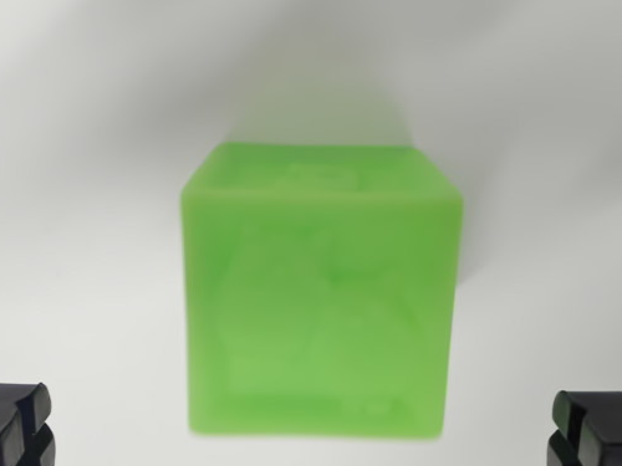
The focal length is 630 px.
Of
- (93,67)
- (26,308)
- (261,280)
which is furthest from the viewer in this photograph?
(26,308)

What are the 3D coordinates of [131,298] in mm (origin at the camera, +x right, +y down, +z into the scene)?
(-53, 19, 185)

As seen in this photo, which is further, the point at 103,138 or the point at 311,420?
the point at 103,138

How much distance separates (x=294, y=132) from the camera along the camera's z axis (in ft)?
0.559

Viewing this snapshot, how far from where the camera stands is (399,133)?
17.0 centimetres

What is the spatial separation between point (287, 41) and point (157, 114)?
0.131 feet

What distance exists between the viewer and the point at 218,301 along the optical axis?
12.8 centimetres

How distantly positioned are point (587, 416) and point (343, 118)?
0.325 feet

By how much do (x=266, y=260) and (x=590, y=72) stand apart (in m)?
0.102

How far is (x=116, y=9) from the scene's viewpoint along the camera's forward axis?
0.532ft

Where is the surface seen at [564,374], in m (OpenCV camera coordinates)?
(0.076, 0.043, 0.190)

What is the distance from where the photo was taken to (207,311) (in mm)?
129

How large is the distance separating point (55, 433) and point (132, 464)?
2.6 cm

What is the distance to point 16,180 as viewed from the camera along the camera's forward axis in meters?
0.175

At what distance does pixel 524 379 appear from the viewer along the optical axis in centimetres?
19.1

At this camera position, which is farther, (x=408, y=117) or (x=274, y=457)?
(x=274, y=457)

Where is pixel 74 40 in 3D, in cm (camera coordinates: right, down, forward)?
(-6.1, -5.0, 16.4)

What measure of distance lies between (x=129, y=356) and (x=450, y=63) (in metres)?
0.125

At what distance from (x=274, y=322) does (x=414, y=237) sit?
0.034 m

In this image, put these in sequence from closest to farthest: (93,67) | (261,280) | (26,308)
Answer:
(261,280)
(93,67)
(26,308)

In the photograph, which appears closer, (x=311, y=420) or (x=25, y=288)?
(x=311, y=420)

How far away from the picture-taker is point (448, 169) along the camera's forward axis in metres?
0.173

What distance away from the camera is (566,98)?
16.7 cm
